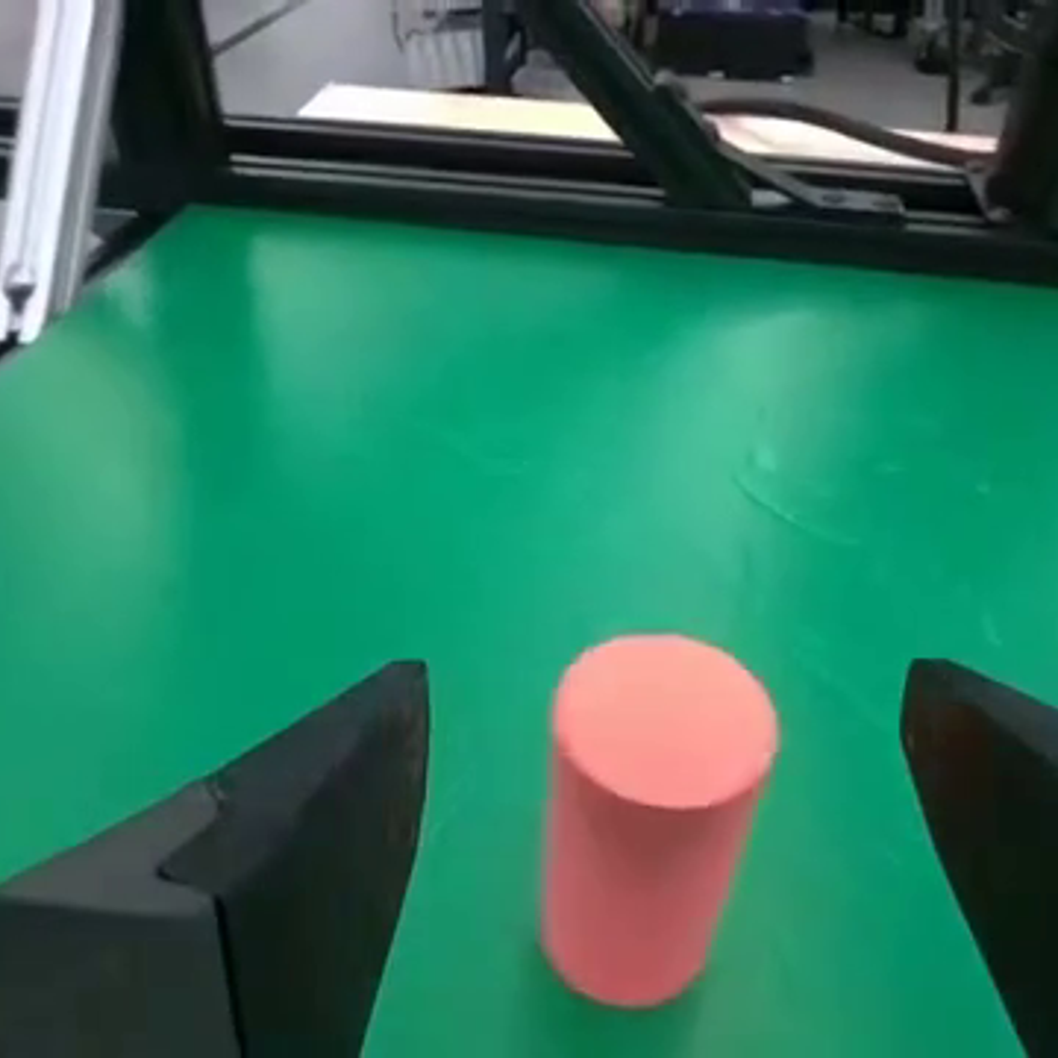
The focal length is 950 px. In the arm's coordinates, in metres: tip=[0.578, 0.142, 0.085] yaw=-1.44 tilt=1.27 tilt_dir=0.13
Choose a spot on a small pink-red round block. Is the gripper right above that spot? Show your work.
Small pink-red round block: pixel (653, 809)
Where the gripper would land: (665, 766)
Gap right in the image ≈ -0.002 m
Gap up in the image ≈ -0.005 m
Image right, in the arm's axes = (cos(yaw), sin(yaw)) = (cos(-1.44), sin(-1.44)) = (0.130, -0.991)
Image up, in the arm's axes = (-sin(yaw), cos(yaw)) = (0.991, 0.130)
Move = gap right × image right + gap up × image up = -0.002 × (0.130, -0.991) + (-0.005) × (0.991, 0.130) = (-0.005, 0.001) m
Goal = tip + move = (0.578, 0.142) + (-0.005, 0.001) = (0.573, 0.143) m
Length of the move = √((-0.005)² + 0.001²) = 0.005 m
Lined up (within 0.02 m)? 0.005 < 0.02, so yes
